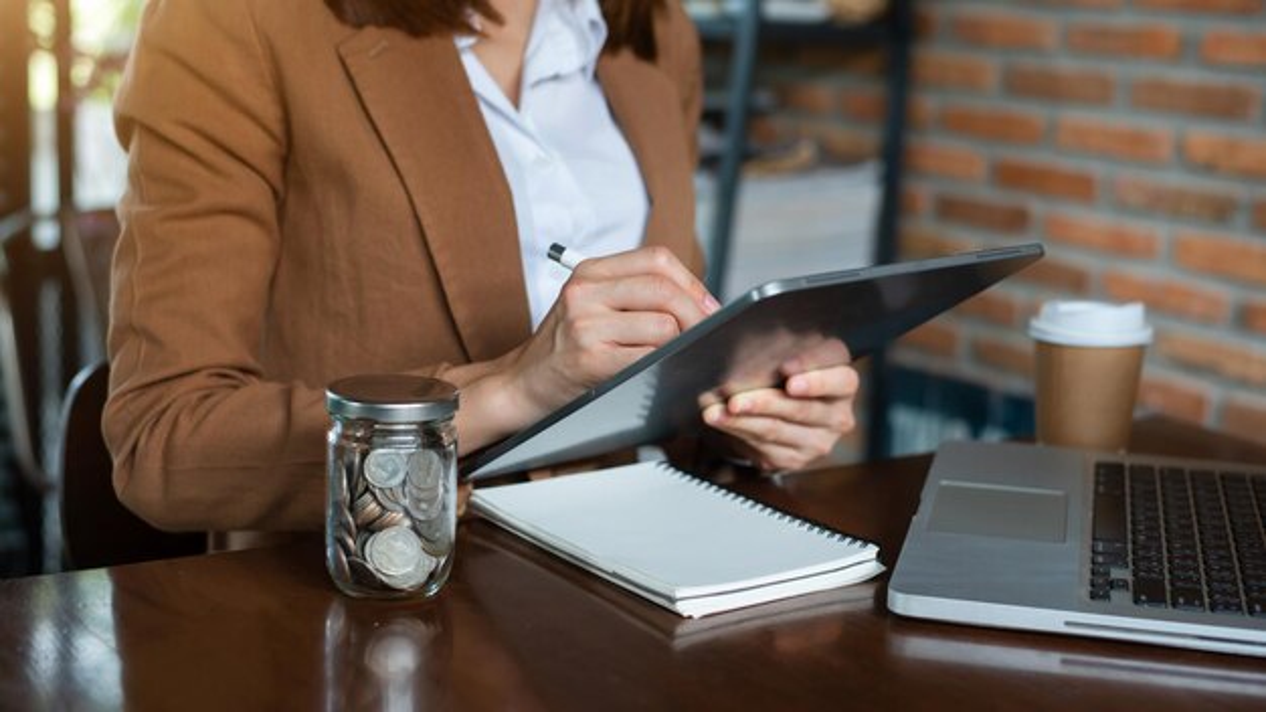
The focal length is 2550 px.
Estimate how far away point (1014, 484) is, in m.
1.601
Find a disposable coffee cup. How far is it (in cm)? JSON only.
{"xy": [1089, 371], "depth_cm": 173.6}
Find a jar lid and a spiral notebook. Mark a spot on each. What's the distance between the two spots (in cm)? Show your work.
Jar lid: pixel (391, 399), depth ≈ 135.6 cm
Spiral notebook: pixel (678, 537), depth ≈ 146.9 cm
Gap across the image ≈ 17.5 cm
Depth gap = 146.9 - 135.6 = 11.3 cm
Straight-line distance = sqrt(gap across the image^2 + depth gap^2) = sqrt(17.5^2 + 11.3^2) = 20.8 cm
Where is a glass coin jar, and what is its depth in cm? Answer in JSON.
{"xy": [391, 486], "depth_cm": 136.6}
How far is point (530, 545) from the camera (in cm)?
148.4
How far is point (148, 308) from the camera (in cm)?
160.4
